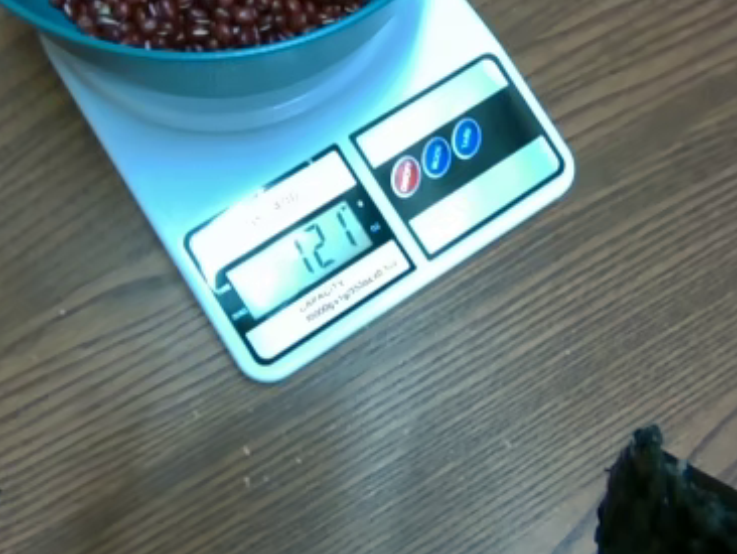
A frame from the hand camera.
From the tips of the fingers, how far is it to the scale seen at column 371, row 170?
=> about 6.4 in
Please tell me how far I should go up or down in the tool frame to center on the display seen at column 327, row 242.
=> down 1.3 in
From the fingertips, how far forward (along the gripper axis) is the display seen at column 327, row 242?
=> about 5.7 in
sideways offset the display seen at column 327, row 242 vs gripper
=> right 0.3 in
